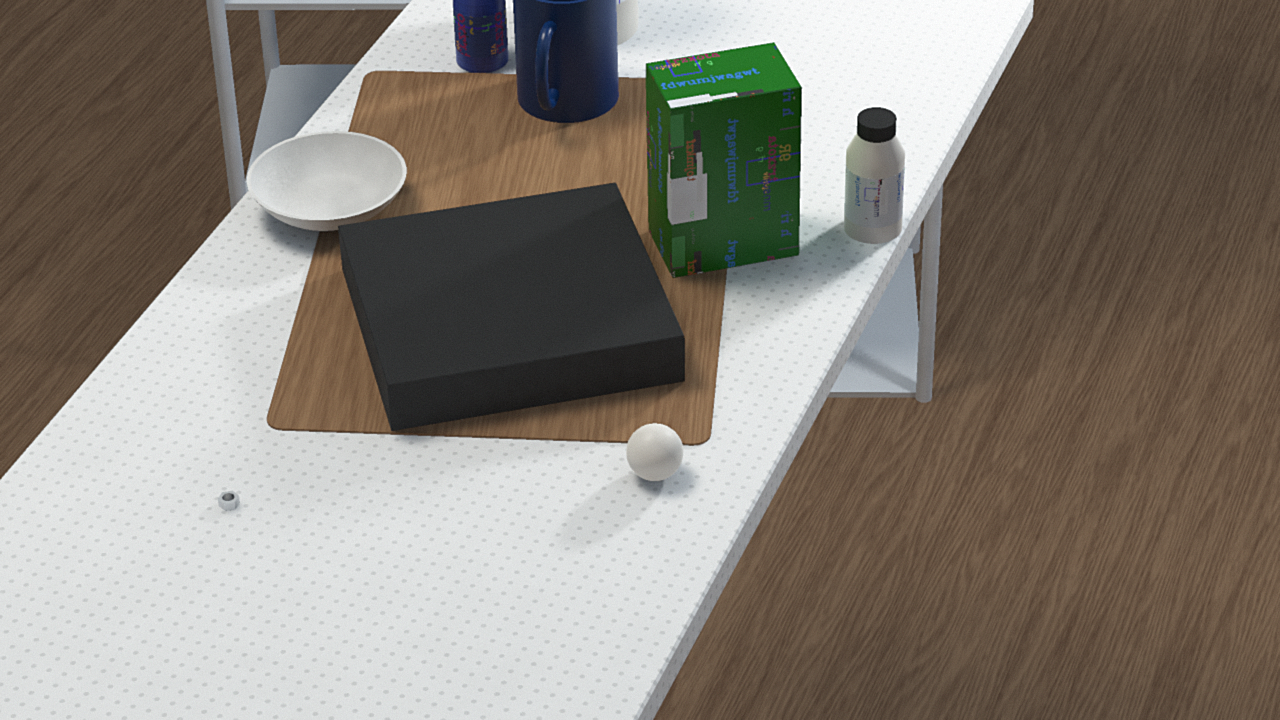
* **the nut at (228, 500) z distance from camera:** 2.10 meters
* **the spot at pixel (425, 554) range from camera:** 2.05 meters
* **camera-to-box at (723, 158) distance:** 2.24 meters
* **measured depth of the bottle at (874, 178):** 2.29 meters
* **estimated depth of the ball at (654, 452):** 2.08 meters
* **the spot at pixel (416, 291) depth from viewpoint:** 2.22 meters
